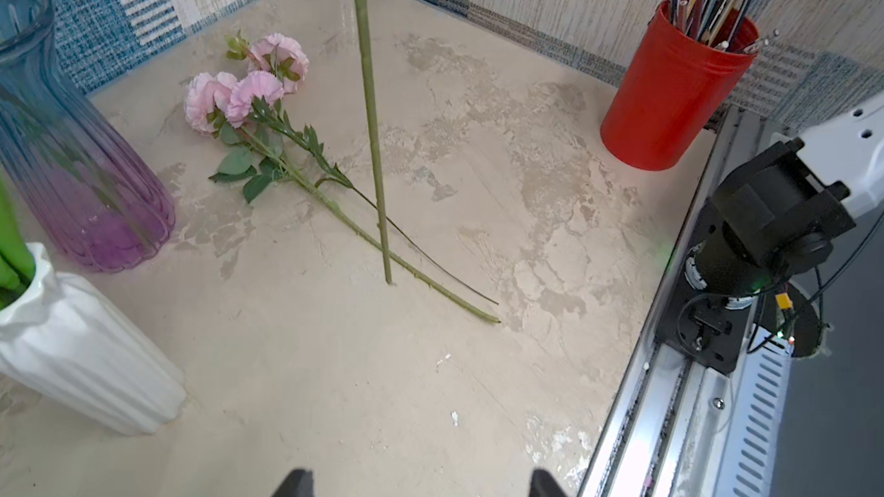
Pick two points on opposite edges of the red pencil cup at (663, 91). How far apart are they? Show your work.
True size ≈ 10.2 cm
Edge pixels: (627, 70), (707, 118)
Size in pixels = √((707 - 627)² + (118 - 70)²) = 93 px
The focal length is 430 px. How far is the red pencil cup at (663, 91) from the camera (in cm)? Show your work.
Depth = focal length × true size / size in pixels = 430 × 10.2 / 93 = 47.2 cm
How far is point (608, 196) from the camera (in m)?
0.521
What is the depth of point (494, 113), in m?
0.595
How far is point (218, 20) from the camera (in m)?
0.697
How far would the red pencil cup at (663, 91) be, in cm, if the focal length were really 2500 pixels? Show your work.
Depth = focal length × true size / size in pixels = 2500 × 10.2 / 93 = 274.2 cm
